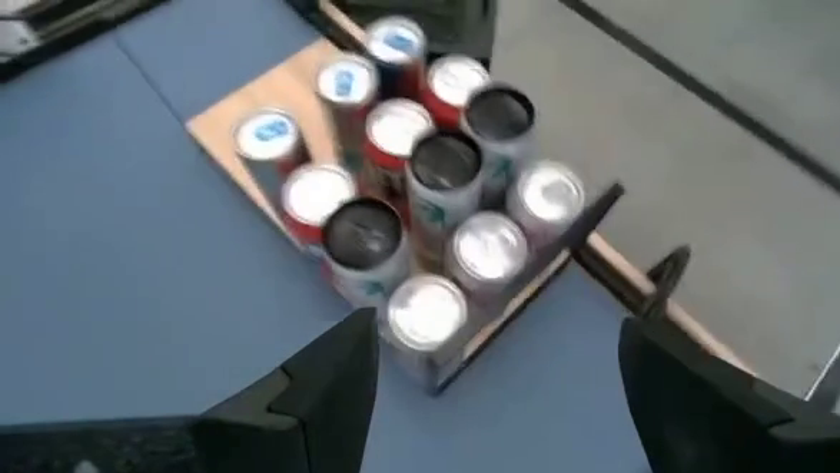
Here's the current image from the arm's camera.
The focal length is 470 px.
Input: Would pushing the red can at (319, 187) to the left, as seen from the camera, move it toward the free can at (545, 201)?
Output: No.
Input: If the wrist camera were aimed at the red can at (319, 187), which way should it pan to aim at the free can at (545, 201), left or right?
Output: Right.
